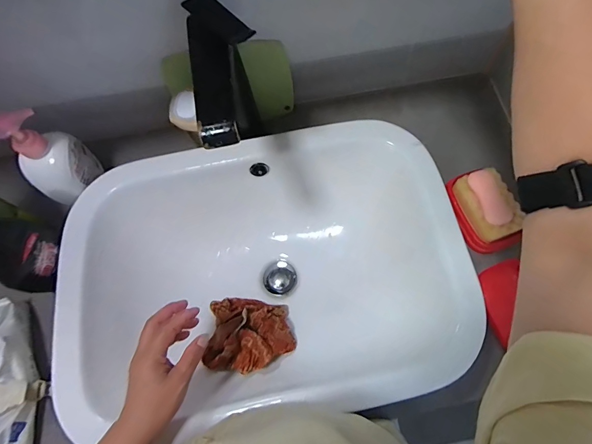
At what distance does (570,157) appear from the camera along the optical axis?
0.630 ft

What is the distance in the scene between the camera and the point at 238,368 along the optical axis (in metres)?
0.522

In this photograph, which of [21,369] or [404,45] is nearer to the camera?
[21,369]

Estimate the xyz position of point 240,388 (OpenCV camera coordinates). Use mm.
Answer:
(-71, 224, 488)

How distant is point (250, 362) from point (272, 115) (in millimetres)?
411

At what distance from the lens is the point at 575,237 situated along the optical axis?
192 millimetres

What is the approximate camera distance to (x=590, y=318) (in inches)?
7.16

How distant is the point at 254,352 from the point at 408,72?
533 mm

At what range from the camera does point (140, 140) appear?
0.690 m

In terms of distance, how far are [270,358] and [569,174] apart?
1.401 ft

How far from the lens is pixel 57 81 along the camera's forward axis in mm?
639

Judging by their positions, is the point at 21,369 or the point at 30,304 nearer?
the point at 21,369

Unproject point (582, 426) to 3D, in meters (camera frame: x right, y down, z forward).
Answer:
(0.125, 0.088, 0.142)

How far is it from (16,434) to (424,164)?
0.665 meters

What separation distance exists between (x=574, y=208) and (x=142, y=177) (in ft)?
1.815

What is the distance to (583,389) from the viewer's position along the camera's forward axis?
0.478 feet

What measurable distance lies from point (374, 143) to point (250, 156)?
0.205 meters

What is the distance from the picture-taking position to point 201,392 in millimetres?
502

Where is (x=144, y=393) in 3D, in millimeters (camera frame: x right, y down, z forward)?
(-157, 180, 393)

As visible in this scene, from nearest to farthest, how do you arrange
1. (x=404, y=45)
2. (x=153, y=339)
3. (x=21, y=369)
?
(x=153, y=339)
(x=21, y=369)
(x=404, y=45)

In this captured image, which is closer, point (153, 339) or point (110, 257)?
point (153, 339)

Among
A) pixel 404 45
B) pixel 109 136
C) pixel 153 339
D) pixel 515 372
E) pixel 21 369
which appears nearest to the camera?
pixel 515 372

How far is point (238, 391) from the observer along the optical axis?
1.585 feet
